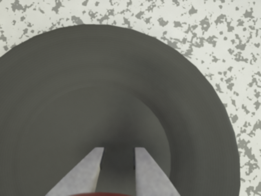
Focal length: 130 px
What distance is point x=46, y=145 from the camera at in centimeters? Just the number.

12.1

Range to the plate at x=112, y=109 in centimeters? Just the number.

12.2

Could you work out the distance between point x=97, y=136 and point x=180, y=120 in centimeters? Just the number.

7.5

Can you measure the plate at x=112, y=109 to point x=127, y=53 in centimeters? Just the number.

5.1

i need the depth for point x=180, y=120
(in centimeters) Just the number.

11.6

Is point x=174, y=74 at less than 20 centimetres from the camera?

Yes

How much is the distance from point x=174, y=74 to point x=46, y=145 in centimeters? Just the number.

12.8

